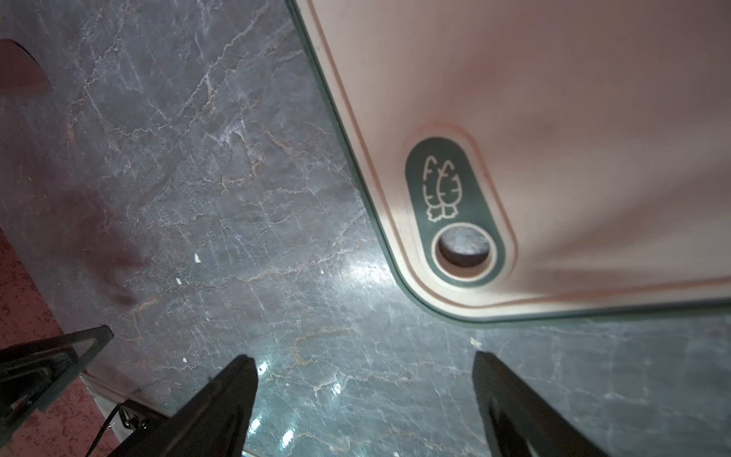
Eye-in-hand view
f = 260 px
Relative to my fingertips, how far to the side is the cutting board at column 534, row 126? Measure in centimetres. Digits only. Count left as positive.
-6.0
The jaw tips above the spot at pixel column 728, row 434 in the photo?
yes
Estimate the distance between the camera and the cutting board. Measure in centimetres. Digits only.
9.1
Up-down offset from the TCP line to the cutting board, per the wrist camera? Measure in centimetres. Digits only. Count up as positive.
+7.7
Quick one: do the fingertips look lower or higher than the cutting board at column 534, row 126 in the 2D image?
lower
